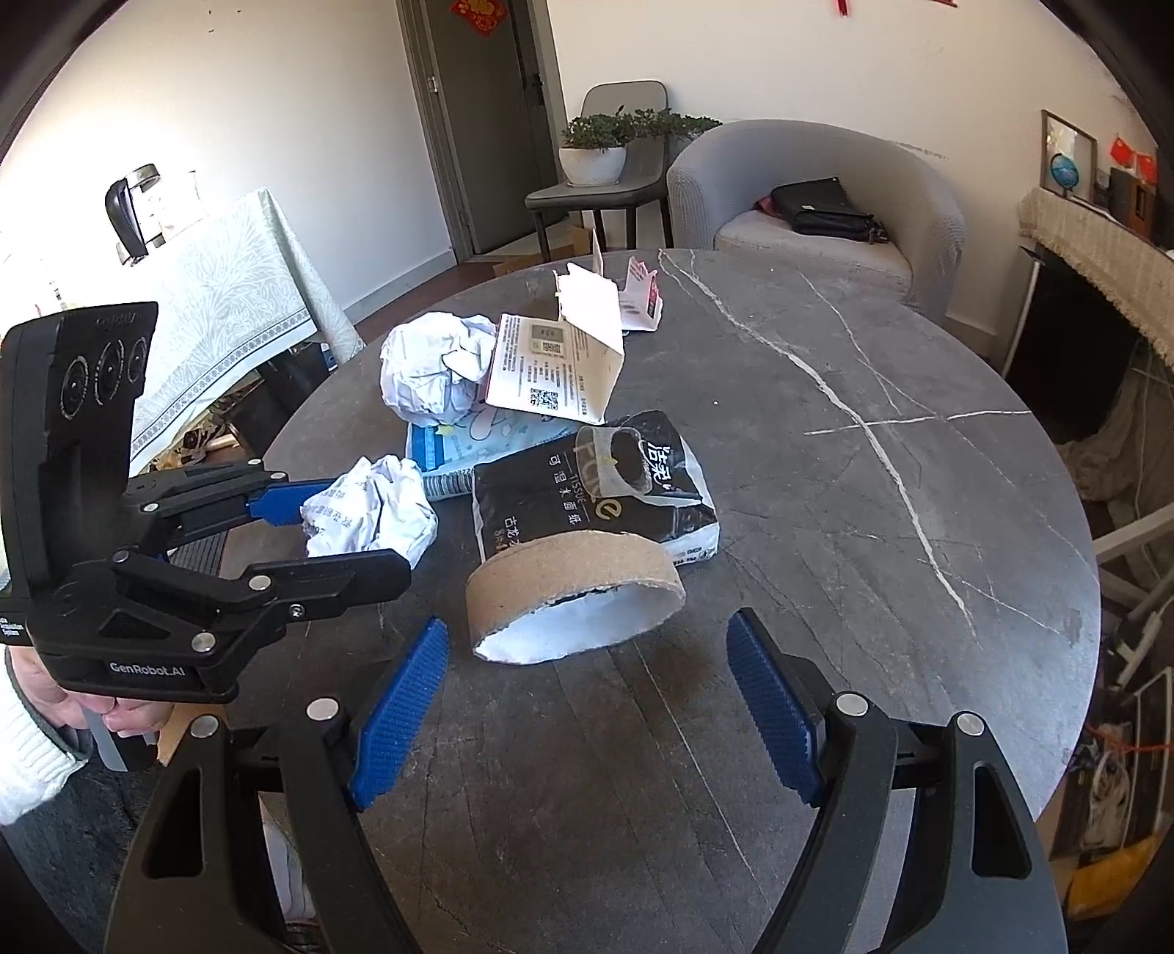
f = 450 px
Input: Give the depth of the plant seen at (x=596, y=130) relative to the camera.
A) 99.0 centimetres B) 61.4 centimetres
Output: A
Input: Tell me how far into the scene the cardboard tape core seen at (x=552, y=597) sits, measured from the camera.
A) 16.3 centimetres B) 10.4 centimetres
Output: B
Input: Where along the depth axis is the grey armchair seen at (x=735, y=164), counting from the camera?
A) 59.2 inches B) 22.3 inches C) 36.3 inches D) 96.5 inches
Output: C
